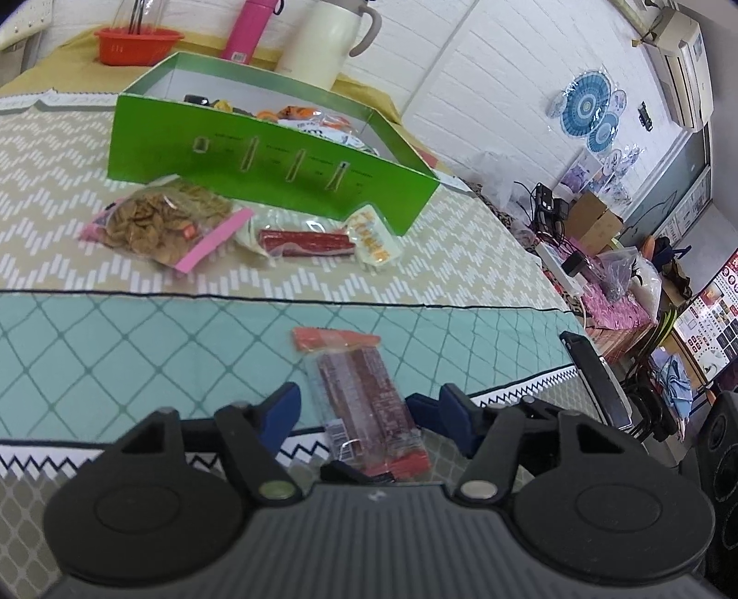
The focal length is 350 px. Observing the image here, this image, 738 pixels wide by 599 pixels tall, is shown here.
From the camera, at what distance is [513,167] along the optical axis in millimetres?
1043

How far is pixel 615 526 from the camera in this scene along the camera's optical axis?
40 millimetres

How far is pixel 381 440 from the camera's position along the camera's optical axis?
0.543 feet

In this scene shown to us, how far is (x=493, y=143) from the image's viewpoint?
1.02 m

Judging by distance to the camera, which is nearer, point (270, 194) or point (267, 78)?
point (270, 194)

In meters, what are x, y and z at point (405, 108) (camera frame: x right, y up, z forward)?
(0.066, 0.534, 0.815)

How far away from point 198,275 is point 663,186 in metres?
2.73

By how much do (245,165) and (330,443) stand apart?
0.651 feet

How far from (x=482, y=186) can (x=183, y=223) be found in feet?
3.30

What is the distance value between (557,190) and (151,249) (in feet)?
5.12

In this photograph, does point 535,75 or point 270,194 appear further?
point 535,75

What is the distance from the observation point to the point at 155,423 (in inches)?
2.99

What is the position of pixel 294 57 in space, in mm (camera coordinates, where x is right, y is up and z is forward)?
(-170, 489, 530)

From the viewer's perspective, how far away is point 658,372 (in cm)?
120.6

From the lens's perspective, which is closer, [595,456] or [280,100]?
[595,456]

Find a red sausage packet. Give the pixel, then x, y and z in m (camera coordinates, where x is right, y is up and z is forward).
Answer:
(304, 242), at (-0.054, 0.045, 0.236)

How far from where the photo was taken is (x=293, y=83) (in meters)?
0.35

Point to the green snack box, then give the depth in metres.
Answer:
(276, 161), 0.231 metres

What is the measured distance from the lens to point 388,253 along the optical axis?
26.2 cm

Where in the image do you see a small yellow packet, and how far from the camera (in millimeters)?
(373, 237), 268 millimeters
